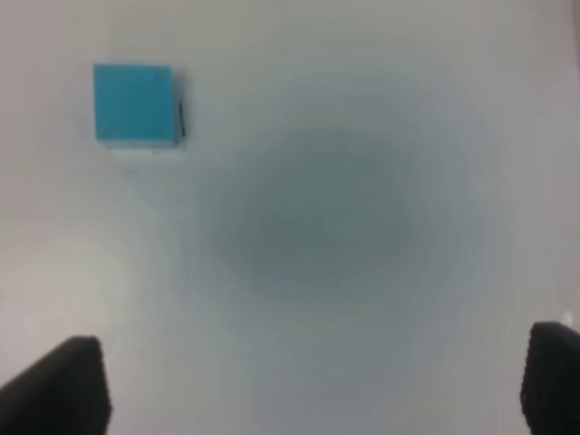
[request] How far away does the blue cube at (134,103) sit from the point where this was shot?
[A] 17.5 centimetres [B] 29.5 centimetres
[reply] B
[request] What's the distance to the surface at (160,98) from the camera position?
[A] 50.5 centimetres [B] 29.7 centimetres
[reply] B
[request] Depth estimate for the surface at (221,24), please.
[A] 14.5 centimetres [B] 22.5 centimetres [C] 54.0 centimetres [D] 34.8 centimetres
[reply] D
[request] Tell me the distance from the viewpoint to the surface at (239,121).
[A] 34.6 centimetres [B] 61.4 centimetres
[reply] A
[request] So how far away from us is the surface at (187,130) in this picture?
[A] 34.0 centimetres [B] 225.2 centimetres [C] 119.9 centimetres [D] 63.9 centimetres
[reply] A
